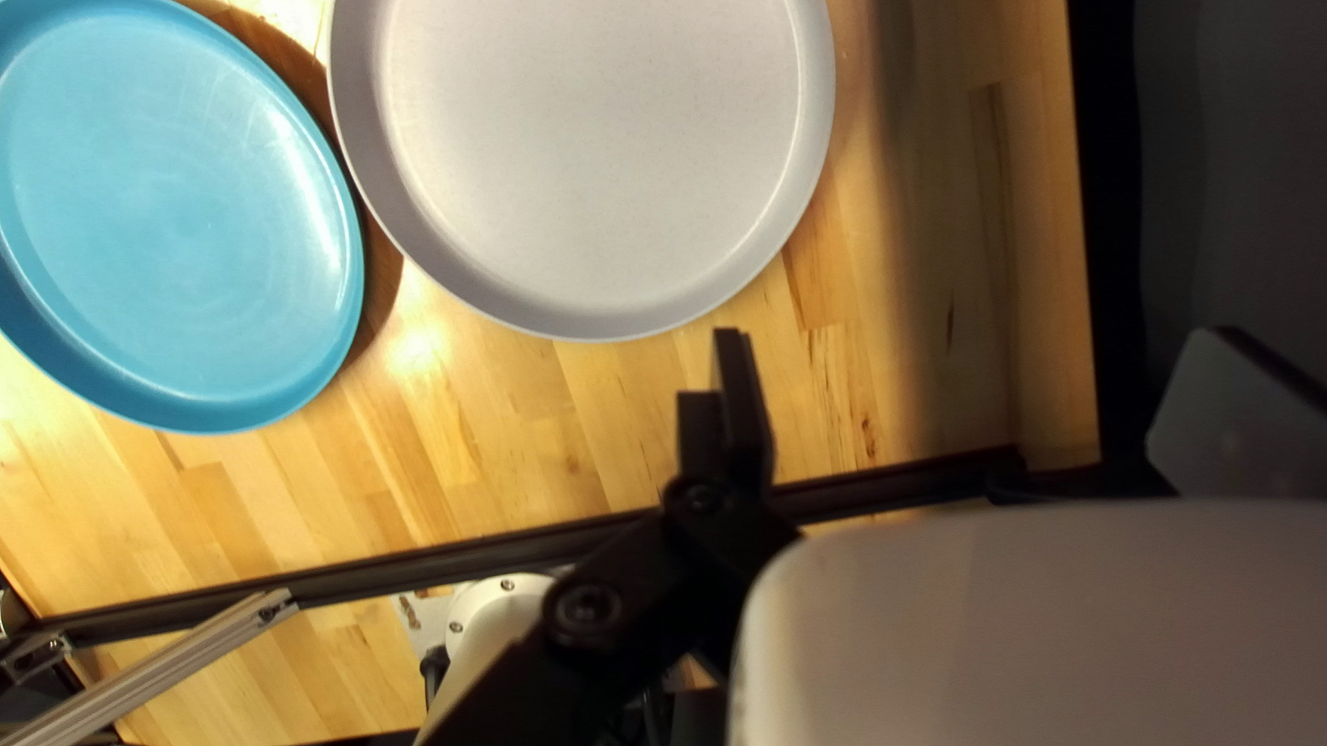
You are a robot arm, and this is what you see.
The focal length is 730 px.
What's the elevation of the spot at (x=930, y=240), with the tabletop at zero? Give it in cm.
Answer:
0.0 cm
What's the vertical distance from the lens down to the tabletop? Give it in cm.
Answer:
39.9 cm
